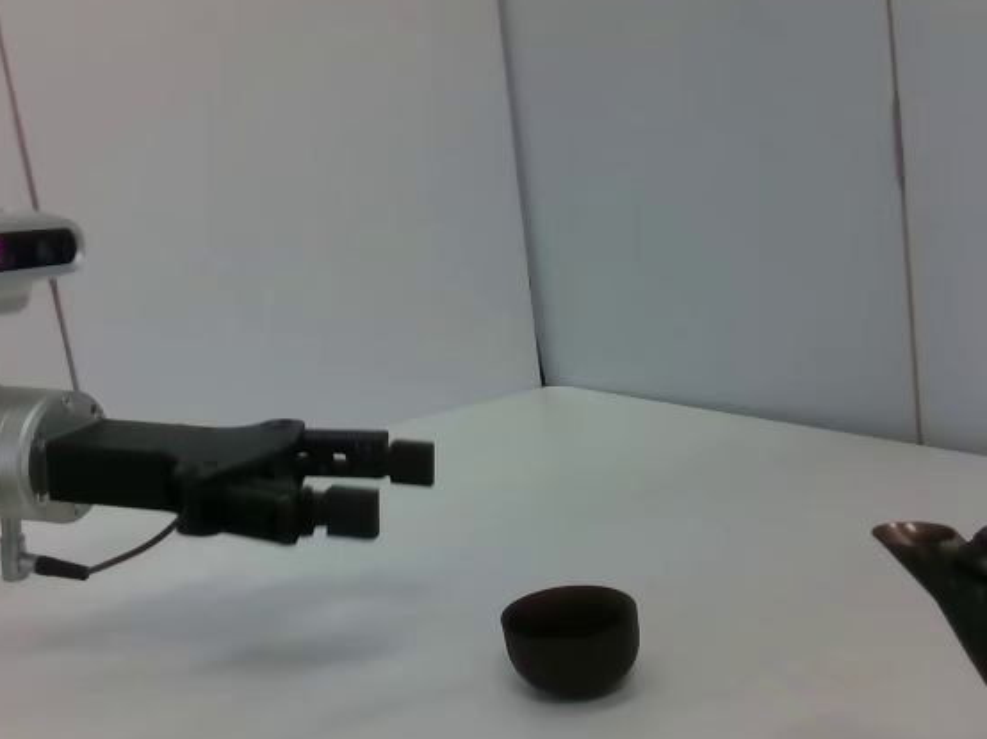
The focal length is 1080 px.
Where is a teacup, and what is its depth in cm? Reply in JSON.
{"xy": [572, 638], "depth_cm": 38.2}
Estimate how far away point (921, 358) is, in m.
0.63
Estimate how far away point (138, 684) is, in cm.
46.4
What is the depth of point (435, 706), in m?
0.41
